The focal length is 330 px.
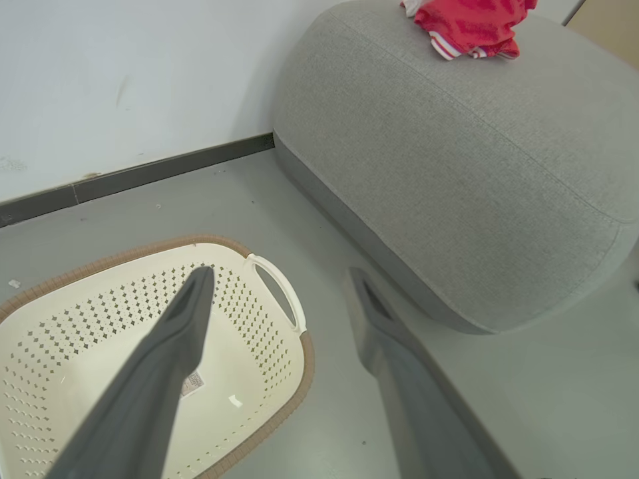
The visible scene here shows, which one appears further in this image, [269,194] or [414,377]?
[269,194]

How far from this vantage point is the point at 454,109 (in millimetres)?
405

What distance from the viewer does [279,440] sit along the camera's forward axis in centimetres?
41.5

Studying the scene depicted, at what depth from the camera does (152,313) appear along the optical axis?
1.388ft

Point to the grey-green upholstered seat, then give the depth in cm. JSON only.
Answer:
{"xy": [458, 165], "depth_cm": 41.4}

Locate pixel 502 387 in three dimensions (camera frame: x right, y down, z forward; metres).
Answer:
(0.308, 0.250, 0.583)

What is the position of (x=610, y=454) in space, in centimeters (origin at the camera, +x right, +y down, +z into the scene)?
(49.5, 36.7, 58.0)

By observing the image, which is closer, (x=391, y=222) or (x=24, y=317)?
(x=24, y=317)

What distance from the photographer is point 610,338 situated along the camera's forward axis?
0.768 meters

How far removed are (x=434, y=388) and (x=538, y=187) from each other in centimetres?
39.1

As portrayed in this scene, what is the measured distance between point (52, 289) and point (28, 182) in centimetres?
25.2

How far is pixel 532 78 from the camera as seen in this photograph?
0.434 metres

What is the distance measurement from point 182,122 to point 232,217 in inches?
7.37

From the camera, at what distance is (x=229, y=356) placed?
0.439 meters

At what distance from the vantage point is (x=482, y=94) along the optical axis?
0.403 m

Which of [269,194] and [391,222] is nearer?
[391,222]

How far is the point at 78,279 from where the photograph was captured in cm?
30.1

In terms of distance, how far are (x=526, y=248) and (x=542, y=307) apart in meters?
0.092
